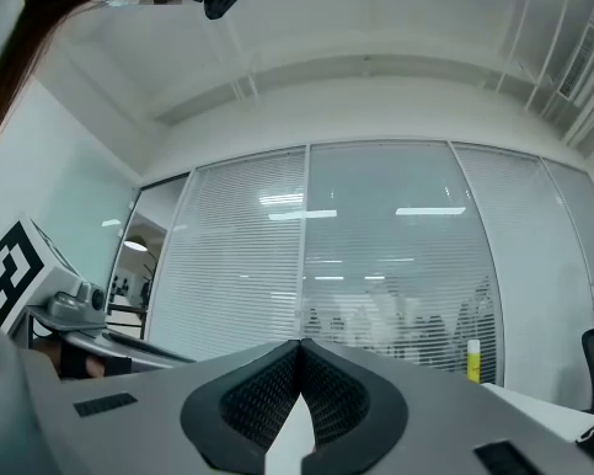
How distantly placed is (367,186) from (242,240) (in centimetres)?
85.7

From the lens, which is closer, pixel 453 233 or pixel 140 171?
pixel 453 233

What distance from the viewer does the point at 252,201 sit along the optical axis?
50.35 inches

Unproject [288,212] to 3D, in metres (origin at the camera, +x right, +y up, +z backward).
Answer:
(-0.055, 0.159, -1.168)

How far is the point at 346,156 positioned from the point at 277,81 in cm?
152.9

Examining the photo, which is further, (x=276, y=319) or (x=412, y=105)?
(x=412, y=105)

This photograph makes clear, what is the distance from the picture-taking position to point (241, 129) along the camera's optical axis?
1.67 meters

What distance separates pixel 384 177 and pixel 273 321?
1.09m

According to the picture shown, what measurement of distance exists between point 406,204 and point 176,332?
164.2cm

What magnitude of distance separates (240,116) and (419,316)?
7.670ft

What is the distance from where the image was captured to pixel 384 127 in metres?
1.27

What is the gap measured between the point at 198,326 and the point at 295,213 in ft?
3.01

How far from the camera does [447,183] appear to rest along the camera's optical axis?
0.97 metres

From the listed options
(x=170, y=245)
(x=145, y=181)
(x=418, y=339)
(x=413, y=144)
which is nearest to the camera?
(x=418, y=339)

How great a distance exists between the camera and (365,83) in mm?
1600

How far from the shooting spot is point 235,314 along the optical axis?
97.3 centimetres

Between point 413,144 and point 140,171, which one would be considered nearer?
point 413,144

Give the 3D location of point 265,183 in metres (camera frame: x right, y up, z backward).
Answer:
(-0.233, 0.388, -1.319)

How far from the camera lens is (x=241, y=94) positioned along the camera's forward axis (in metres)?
1.73

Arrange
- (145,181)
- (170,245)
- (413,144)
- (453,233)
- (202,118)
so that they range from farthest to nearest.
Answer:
(202,118)
(145,181)
(170,245)
(413,144)
(453,233)

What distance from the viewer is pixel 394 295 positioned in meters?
0.82

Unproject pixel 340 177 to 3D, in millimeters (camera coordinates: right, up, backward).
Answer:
(281, 396, -1180)

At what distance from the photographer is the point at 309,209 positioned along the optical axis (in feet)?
3.73
